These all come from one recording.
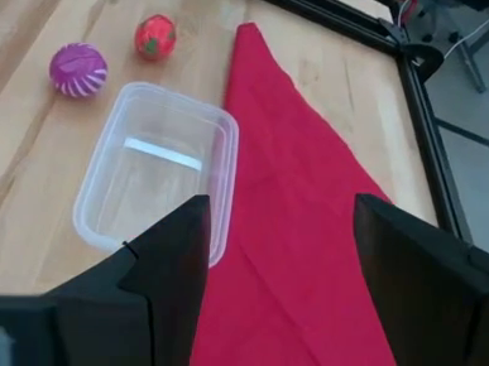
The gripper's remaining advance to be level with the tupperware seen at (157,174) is 27.3 cm.
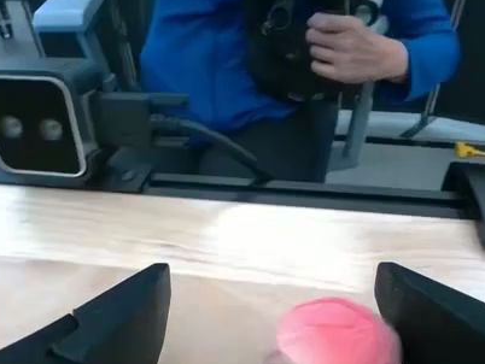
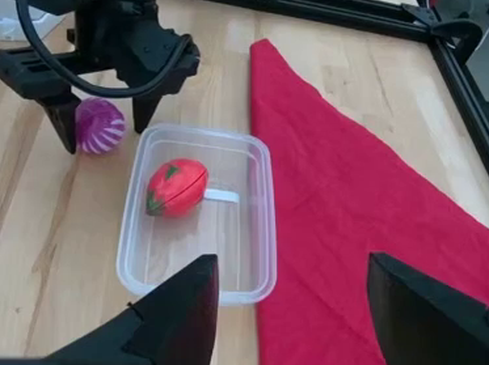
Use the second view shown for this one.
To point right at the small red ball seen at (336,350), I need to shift 1.1 cm to the right and 0.1 cm down.
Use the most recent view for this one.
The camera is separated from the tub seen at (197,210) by 41.1 cm.
